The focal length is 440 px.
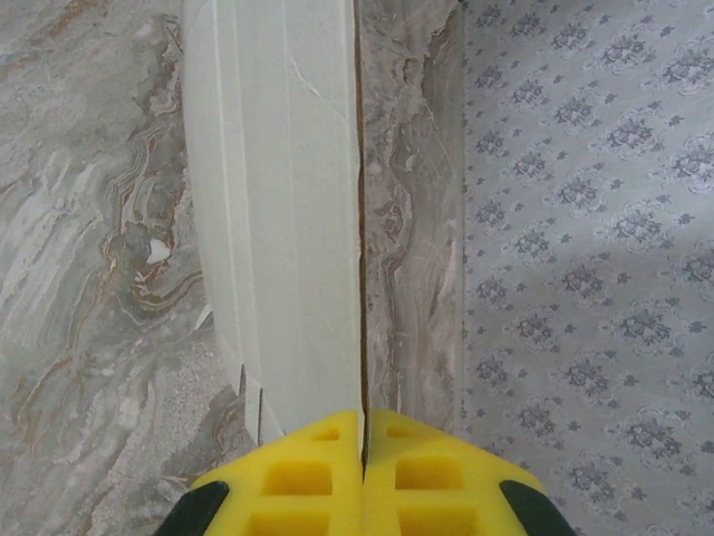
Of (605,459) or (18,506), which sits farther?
(605,459)

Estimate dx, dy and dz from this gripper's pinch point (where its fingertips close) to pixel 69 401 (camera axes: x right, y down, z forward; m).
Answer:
(-0.216, 0.064, 0.228)

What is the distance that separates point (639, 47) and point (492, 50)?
0.23m

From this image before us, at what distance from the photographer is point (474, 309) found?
0.65 meters

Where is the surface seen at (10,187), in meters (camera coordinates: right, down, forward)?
(-0.253, -0.059, 0.313)

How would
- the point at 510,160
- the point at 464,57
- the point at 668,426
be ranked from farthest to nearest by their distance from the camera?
the point at 464,57, the point at 510,160, the point at 668,426

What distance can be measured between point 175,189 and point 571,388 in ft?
1.63

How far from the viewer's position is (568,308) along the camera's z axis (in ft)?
1.79

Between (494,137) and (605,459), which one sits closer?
(605,459)

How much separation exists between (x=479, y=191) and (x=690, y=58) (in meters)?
0.29

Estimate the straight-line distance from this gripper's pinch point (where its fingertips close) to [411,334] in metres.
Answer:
0.48

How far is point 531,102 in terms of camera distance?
63.7cm

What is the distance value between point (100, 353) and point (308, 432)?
0.32 m

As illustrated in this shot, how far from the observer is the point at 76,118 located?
1.135ft

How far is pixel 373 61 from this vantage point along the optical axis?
581 mm

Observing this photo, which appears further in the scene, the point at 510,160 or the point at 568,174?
the point at 510,160

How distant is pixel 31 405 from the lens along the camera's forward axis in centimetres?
30.7

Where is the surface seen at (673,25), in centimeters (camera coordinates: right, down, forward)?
(37.2, -28.8, 51.1)

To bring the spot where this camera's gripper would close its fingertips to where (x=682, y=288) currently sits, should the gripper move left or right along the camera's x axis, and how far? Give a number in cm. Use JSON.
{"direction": "right", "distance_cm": 34.5}

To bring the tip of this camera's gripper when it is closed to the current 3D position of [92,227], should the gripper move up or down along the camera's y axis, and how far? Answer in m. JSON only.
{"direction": "up", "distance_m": 0.068}

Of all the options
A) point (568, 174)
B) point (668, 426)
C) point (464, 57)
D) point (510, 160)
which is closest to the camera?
point (668, 426)

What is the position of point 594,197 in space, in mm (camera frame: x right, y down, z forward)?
(297, -90, 546)

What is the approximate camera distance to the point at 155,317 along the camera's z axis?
1.205ft

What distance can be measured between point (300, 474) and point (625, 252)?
21.46 inches

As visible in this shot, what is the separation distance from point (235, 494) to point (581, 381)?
0.55 metres

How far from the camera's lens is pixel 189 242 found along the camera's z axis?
393 millimetres

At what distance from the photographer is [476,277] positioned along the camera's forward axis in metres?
0.66
